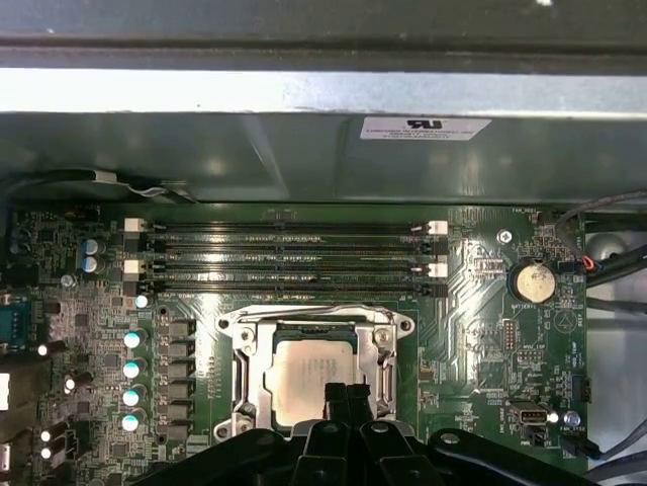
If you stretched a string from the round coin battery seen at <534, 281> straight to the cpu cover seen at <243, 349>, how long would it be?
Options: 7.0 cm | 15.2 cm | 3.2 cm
15.2 cm
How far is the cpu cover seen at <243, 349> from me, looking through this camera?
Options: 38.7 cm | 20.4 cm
20.4 cm
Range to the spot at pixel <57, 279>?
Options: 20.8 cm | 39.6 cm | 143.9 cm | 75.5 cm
20.8 cm
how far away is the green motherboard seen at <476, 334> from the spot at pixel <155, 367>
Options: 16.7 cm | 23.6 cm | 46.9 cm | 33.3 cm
16.7 cm
